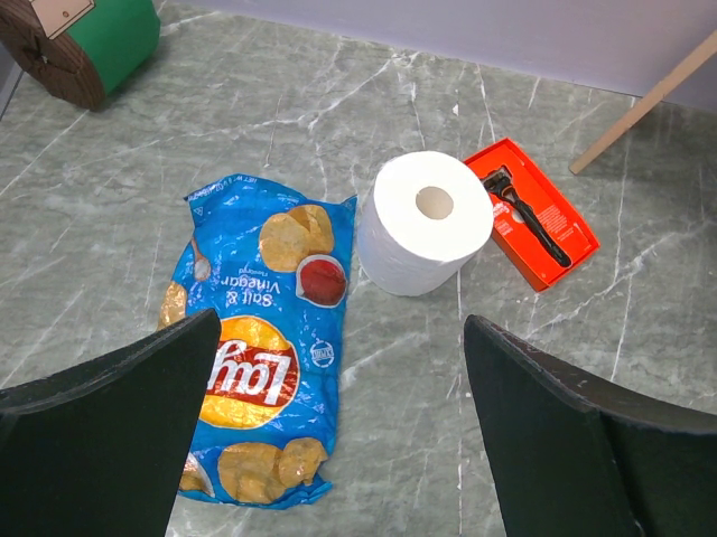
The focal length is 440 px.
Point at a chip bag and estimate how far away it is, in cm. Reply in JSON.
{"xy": [264, 260], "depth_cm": 40.8}
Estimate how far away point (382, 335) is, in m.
0.44
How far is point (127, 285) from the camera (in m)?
0.42
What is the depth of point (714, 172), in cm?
60.6
